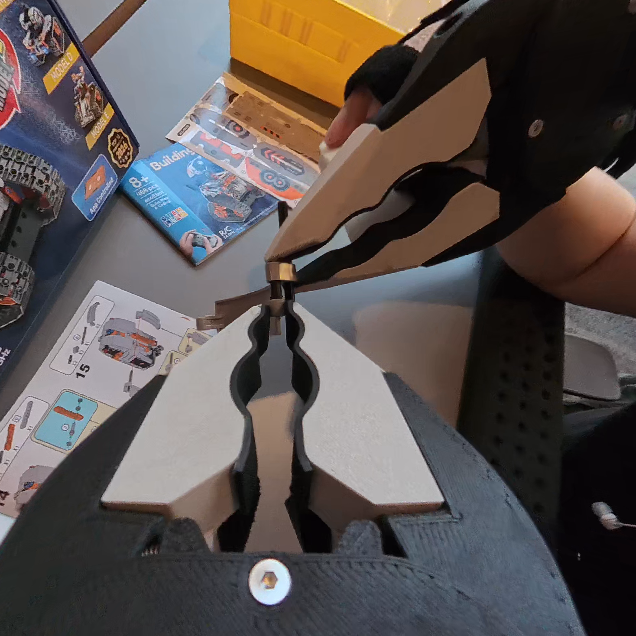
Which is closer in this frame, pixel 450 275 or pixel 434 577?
pixel 434 577

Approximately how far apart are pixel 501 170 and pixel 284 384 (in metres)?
0.22

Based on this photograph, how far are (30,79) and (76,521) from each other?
0.961 feet

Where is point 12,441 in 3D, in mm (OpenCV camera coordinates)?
(-219, 89, 219)

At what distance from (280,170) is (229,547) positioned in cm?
36.9

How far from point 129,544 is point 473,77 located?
166 mm

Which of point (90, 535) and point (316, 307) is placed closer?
point (90, 535)

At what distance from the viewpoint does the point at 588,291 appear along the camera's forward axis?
0.39 m

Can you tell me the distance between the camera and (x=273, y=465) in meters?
0.28

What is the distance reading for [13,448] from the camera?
218 millimetres

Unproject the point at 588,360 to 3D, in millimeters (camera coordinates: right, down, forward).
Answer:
(400, 69, 577)

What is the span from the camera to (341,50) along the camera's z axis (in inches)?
15.97

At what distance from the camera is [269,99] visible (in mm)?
435

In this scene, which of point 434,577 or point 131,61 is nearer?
point 434,577

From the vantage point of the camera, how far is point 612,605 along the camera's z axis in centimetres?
28.4

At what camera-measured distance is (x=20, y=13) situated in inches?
8.22

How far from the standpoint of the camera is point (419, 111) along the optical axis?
132mm
